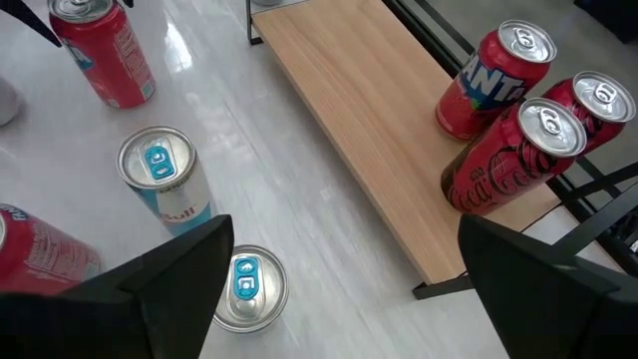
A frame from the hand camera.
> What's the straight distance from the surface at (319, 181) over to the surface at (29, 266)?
about 270 millimetres
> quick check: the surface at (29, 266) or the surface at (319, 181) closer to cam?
the surface at (29, 266)
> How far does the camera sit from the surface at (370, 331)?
about 323 millimetres
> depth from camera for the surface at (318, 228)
about 365 millimetres
